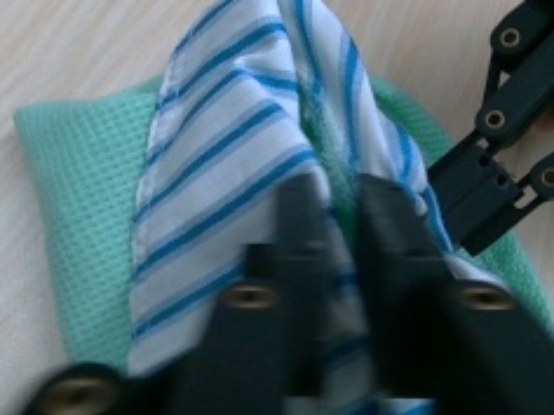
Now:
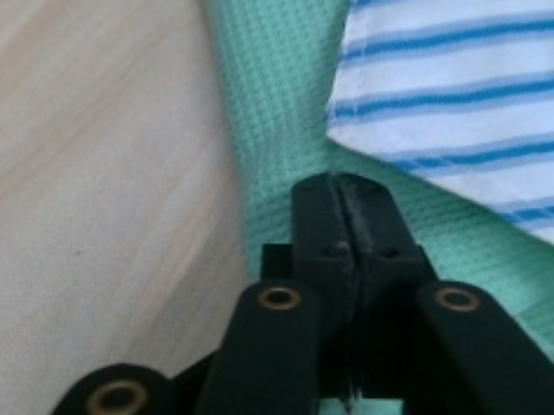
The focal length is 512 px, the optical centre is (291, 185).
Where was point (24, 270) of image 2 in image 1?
out of view
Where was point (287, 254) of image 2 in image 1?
on the gripper
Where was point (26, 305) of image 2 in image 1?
out of view
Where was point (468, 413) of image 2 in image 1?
on the gripper
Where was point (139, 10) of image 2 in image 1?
out of view
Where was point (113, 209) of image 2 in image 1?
out of view
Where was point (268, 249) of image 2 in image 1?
on the gripper
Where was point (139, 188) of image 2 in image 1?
out of view
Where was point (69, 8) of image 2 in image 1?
out of view
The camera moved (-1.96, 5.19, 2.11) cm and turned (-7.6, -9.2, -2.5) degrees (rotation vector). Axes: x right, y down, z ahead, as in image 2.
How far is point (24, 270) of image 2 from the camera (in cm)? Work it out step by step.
Match in image 1: out of view, so can't triangulate
Estimated depth ≈ 11.6 cm
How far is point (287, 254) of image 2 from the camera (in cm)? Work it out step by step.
Match in image 1: it moves with the camera, so can't triangulate
Estimated depth ≈ 8.6 cm
